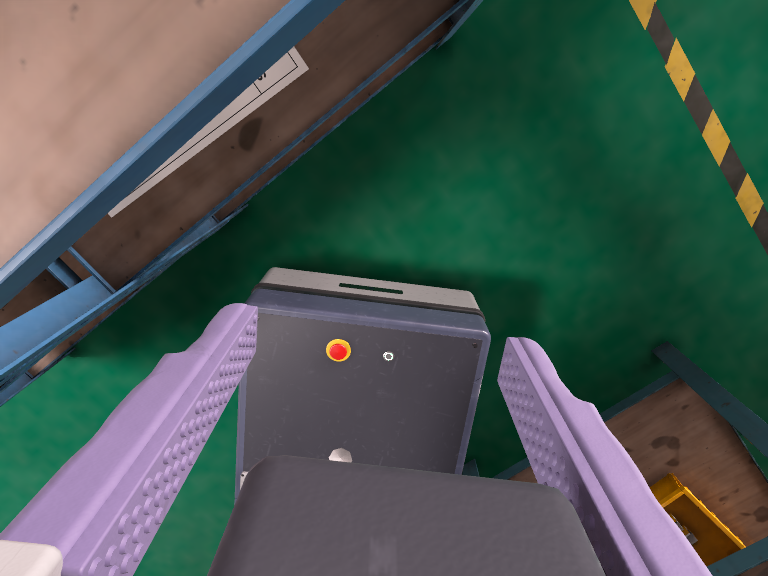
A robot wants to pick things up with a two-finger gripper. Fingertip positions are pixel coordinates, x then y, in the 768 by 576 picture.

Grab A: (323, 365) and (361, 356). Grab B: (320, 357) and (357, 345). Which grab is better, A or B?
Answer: B

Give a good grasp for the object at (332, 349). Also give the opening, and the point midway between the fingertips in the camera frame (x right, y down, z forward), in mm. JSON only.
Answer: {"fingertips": [[323, 347], [353, 353]], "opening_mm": 57, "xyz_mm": [-88, 120, 977]}

